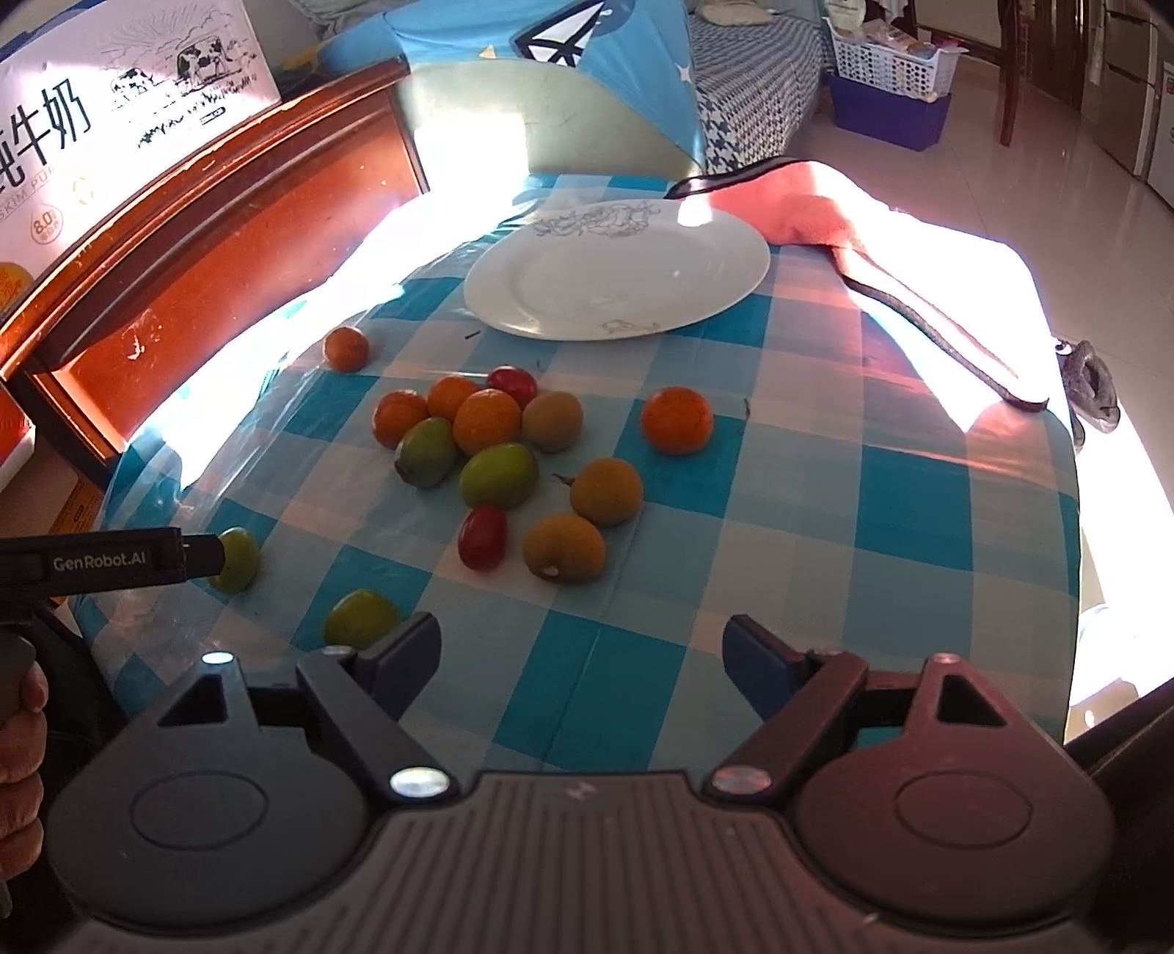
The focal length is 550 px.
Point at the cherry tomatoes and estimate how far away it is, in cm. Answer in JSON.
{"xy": [481, 536], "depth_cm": 22.1}
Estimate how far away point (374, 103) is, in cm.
43.7
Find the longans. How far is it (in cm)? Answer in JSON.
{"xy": [563, 549], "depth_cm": 20.3}
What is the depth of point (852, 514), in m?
0.213
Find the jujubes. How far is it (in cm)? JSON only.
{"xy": [498, 475], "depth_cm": 23.0}
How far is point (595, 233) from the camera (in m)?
0.393
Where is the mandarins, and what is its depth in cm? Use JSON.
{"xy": [677, 419], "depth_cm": 23.2}
